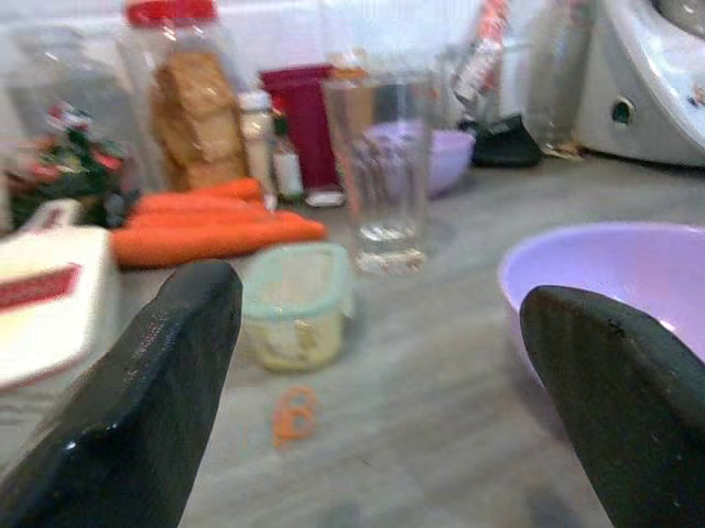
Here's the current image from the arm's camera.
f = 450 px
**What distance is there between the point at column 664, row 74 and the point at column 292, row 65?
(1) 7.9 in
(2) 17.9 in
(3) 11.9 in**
(2) 17.9 in

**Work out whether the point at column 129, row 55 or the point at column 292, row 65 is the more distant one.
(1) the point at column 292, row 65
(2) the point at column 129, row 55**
(1) the point at column 292, row 65

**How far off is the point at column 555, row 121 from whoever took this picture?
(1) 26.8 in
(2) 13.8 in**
(1) 26.8 in

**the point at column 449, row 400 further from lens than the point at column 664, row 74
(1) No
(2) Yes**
(1) No

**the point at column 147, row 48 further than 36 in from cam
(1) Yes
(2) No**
(2) No

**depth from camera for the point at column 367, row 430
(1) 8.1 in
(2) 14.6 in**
(1) 8.1 in

